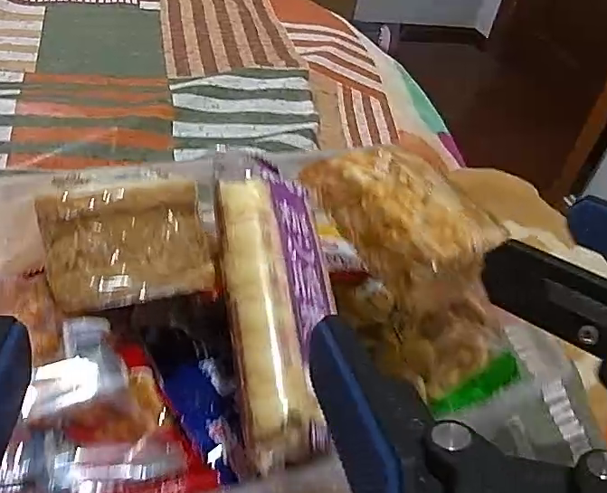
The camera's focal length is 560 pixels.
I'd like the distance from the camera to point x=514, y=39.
2149 mm
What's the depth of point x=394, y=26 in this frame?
1544 mm
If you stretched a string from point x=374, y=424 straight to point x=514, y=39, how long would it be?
2419 mm
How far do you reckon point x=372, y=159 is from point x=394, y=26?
1466 mm
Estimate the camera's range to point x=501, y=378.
186 mm
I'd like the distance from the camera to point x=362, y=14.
1994 mm
